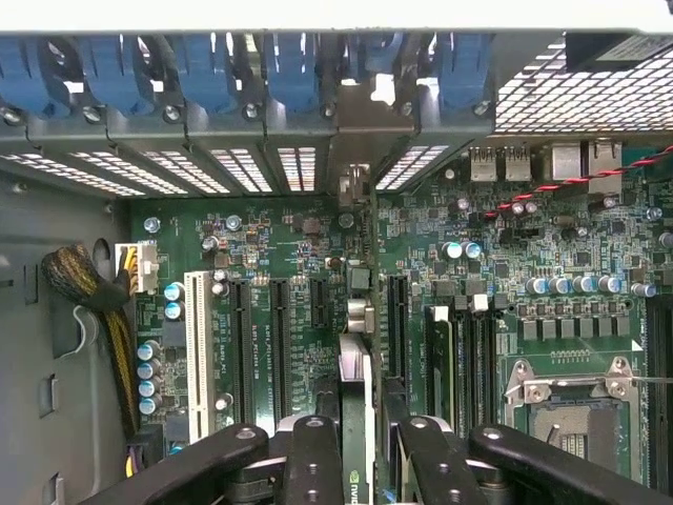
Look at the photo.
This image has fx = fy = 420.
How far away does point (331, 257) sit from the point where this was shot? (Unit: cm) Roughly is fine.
~22 cm
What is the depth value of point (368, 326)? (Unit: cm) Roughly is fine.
~15 cm
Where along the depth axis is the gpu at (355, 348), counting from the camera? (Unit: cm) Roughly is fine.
~15 cm
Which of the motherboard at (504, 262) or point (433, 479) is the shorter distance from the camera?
Point (433, 479)
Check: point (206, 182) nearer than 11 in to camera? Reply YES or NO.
YES
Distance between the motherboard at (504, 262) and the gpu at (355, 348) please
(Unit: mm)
~114 mm
